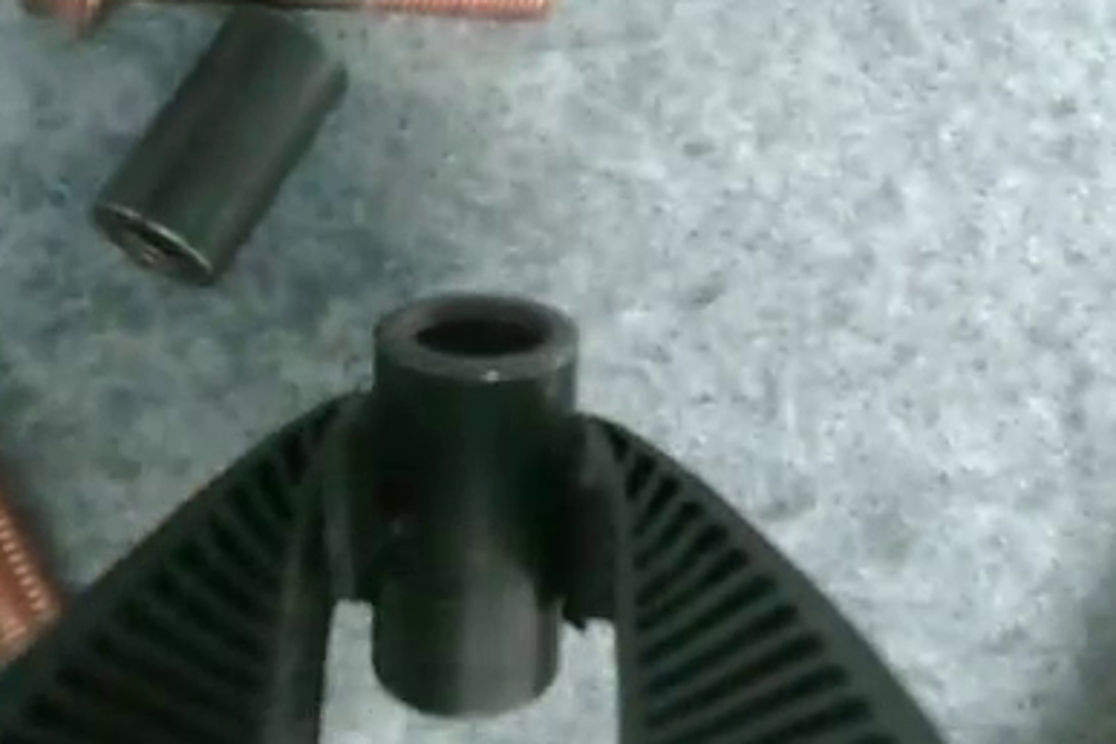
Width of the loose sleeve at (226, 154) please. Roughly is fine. Best guess: 2 cm.
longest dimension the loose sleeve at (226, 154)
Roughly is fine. Around 4 cm long.
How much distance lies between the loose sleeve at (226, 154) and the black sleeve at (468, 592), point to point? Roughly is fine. Roughly 7 cm.
